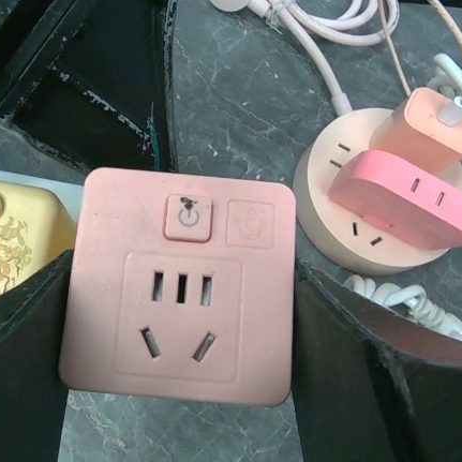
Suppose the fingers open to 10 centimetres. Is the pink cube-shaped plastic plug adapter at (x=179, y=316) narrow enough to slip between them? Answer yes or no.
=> yes
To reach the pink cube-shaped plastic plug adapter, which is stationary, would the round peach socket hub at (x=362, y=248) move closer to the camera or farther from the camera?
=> closer
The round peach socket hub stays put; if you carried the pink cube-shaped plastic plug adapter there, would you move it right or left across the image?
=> right
